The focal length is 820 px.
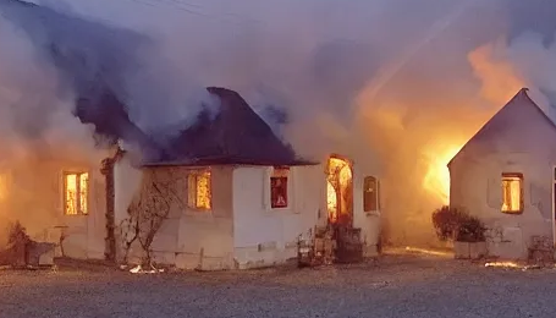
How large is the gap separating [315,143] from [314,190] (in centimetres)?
129

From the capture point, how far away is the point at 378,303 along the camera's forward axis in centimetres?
1430

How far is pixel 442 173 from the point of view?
26.7 m

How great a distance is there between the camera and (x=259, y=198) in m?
20.5

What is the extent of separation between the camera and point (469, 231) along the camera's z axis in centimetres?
2277

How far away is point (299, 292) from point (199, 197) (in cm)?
541

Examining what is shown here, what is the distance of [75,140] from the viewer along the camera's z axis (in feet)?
68.0

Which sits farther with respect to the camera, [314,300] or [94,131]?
[94,131]

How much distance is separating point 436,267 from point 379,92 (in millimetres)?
9717

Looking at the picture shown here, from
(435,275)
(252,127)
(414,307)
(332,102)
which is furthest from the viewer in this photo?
(332,102)

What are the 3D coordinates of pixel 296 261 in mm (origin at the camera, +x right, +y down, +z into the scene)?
(494, 2691, 21590)

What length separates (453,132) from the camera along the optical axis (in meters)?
26.9

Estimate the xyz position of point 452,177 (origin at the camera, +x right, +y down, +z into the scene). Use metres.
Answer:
(5.20, 0.56, 24.05)

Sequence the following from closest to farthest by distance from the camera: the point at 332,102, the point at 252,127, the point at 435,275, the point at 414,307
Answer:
the point at 414,307 < the point at 435,275 < the point at 252,127 < the point at 332,102

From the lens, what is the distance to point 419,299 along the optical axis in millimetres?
14797

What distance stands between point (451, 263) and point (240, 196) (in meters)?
6.14

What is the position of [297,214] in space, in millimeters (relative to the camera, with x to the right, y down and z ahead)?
(530, 1477, 21737)

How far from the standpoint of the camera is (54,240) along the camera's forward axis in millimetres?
22065

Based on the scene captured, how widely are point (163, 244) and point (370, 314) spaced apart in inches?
346

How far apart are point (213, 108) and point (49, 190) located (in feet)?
15.8

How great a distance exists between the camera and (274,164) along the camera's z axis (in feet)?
67.7

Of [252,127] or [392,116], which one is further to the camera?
[392,116]
